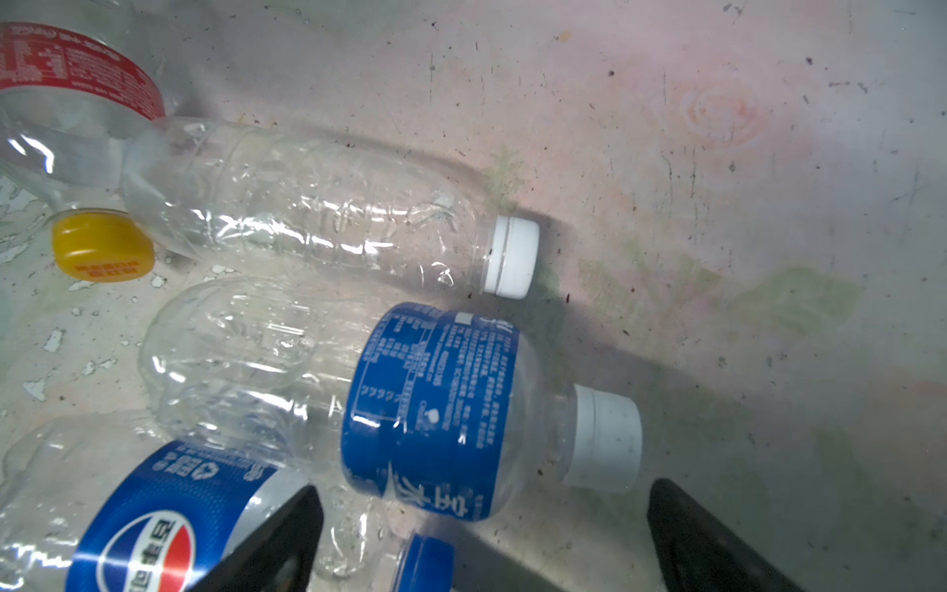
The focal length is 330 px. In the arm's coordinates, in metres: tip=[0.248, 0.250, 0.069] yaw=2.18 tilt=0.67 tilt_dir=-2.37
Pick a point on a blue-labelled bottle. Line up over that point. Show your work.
Blue-labelled bottle: pixel (435, 410)
Where the gripper would land: (478, 500)
Offset right in the picture ≈ -0.011 m
Offset up in the picture ≈ 0.023 m
Picture right, in the arm's axes = (cos(yaw), sin(yaw)) = (cos(2.18), sin(2.18)) = (-0.572, 0.820)
Picture up, in the arm's axes = (-sin(yaw), cos(yaw)) = (-0.820, -0.572)
Move = offset right · picture right + offset up · picture up = -0.011 · (-0.572, 0.820) + 0.023 · (-0.820, -0.572) = (-0.013, -0.022) m
New position = tip + move = (0.248, 0.250) + (-0.013, -0.022) = (0.235, 0.228) m
Distance to move = √((-0.013)² + (-0.022)²) = 0.026 m
Lined up before moving (within 0.02 m)? 0.026 ≥ 0.02, so no
